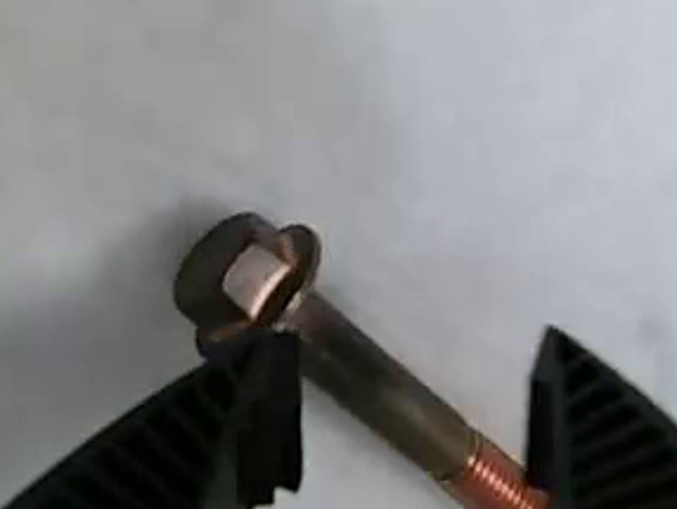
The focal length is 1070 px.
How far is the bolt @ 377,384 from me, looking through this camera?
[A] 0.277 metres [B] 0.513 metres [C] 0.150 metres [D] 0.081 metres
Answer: [C] 0.150 metres
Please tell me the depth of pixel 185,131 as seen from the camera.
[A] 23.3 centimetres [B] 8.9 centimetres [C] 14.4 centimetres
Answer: [C] 14.4 centimetres
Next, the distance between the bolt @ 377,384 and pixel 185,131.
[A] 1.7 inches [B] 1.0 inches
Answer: [A] 1.7 inches
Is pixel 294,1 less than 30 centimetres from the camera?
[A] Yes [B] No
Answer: [A] Yes
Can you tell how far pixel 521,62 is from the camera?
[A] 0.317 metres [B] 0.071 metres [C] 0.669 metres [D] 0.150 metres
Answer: [D] 0.150 metres
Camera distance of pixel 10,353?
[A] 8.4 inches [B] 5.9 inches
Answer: [B] 5.9 inches
